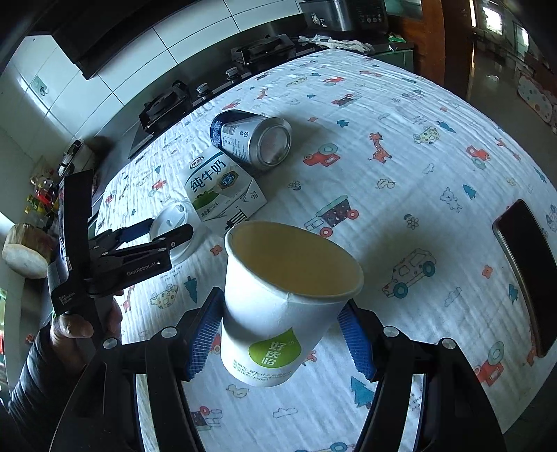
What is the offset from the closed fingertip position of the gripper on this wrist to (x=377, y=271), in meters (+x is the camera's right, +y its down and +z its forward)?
(0.080, -0.009, 0.030)

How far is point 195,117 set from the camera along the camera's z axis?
0.425 meters

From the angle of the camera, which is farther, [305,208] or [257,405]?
[305,208]

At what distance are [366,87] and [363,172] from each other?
210mm

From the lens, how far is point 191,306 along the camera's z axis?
0.203m

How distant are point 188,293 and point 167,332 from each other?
0.153 meters

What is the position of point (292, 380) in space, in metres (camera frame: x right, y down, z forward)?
(0.012, 0.115, 0.143)

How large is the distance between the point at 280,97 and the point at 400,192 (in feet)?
0.929

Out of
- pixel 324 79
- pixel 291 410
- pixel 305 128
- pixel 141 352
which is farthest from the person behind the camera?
pixel 324 79

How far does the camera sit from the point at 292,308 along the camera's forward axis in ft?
0.244

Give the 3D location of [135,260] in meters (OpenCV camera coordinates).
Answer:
(-0.113, 0.019, 0.143)

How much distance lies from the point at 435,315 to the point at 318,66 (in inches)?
19.89

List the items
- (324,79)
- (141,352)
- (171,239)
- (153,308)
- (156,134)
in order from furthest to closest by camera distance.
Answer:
(156,134) > (324,79) > (153,308) > (171,239) > (141,352)

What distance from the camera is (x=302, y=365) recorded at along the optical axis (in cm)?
14.6

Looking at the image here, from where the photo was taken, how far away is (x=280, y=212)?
0.708 feet

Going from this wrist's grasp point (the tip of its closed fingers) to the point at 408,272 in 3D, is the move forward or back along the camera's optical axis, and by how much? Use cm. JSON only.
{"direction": "forward", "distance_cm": 2.0}

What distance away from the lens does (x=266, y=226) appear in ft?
0.381

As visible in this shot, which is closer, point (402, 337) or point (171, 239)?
point (402, 337)

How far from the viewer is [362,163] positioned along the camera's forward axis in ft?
0.687

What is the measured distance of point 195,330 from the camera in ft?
0.243

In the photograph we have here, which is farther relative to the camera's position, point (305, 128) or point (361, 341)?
point (305, 128)

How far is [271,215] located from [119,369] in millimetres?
189

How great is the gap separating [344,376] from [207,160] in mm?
261

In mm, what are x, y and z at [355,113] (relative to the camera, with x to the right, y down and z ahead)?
(109, -173, 250)

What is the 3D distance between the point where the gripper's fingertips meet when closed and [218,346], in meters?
0.097

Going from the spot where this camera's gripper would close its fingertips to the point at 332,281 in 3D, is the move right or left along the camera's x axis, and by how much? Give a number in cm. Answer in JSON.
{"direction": "right", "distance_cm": 2.2}

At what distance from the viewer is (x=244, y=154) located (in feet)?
0.701
